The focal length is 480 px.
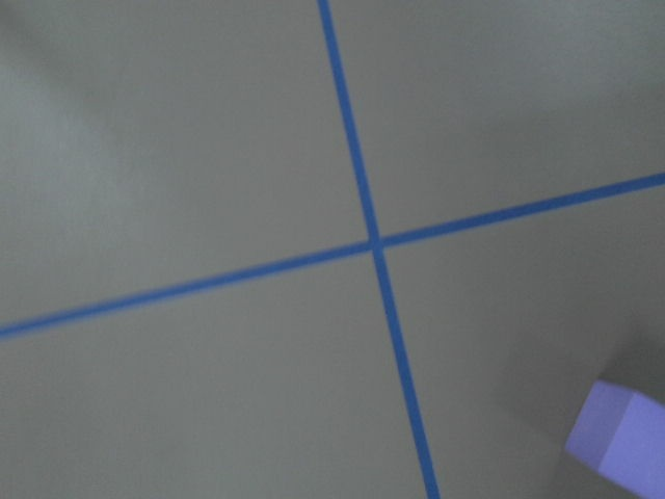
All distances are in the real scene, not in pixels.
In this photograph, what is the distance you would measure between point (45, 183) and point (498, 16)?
443 millimetres

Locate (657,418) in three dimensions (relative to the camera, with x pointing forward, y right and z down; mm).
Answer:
(333, 226, 116)

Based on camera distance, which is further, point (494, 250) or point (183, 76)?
point (183, 76)

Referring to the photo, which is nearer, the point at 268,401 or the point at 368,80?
the point at 268,401

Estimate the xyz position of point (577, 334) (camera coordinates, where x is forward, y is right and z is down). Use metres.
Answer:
(0.398, 0.202, 0.068)

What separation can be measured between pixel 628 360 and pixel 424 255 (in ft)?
0.61

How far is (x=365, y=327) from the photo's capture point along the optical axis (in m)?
0.41

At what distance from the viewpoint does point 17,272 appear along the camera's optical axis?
435mm

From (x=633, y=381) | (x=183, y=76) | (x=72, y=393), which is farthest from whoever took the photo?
(x=183, y=76)

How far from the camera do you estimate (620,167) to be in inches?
16.30

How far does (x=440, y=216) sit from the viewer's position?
0.42 metres

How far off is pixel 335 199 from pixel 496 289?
15.8 centimetres

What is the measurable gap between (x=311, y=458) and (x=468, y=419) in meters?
0.13

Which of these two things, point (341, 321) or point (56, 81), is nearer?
point (341, 321)

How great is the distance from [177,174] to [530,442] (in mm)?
379

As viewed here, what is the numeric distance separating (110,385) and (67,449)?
6.5 cm

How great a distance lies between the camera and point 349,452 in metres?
0.40

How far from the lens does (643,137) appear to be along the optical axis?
0.42 meters

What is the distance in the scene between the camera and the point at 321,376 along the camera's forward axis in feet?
1.33

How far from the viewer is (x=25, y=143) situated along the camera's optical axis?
0.45 meters

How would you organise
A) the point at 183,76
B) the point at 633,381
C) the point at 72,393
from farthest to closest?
the point at 183,76 → the point at 72,393 → the point at 633,381

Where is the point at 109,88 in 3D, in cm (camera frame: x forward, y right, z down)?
(45.3, -21.0, -15.3)

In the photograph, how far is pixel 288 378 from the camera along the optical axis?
0.41 meters
